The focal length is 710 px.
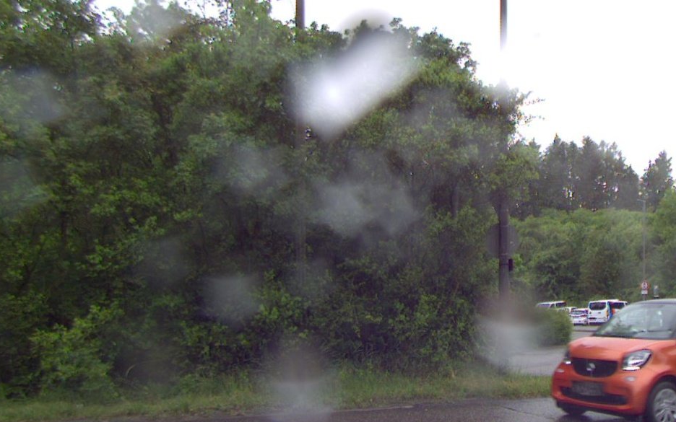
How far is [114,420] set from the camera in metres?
8.26

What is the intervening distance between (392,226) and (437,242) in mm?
1391

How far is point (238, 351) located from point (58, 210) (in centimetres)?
320

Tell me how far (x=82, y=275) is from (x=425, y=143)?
570 centimetres

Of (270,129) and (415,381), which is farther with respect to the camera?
(270,129)

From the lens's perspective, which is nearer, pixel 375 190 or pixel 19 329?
pixel 19 329

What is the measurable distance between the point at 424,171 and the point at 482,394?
405 cm

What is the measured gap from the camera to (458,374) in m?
10.9

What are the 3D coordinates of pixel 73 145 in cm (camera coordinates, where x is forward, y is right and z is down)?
(995, -336, -78)

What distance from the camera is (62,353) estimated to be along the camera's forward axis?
30.5ft

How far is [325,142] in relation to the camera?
46.9 ft

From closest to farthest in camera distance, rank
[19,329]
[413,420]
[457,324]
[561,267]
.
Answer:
[19,329] < [413,420] < [457,324] < [561,267]

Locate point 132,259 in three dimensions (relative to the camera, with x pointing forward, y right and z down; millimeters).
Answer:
(11480, -3106, 746)

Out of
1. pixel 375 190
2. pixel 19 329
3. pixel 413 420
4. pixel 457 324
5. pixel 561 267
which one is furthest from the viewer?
pixel 561 267

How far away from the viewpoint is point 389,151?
10.5m

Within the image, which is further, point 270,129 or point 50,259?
point 270,129

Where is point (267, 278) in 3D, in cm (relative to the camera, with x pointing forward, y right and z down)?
(1043, -99, 93)

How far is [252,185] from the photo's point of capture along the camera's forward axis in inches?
404

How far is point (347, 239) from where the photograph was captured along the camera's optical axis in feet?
39.0

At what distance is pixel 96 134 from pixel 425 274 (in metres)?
5.28

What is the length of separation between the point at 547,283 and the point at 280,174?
6864 cm

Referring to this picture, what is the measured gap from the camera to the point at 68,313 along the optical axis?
977cm

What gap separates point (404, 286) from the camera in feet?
37.5
